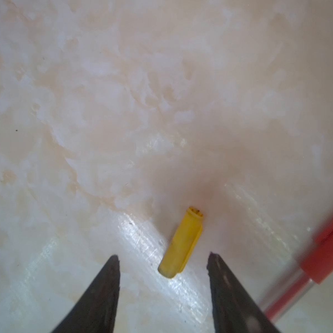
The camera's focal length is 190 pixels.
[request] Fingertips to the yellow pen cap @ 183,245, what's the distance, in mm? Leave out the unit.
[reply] 24
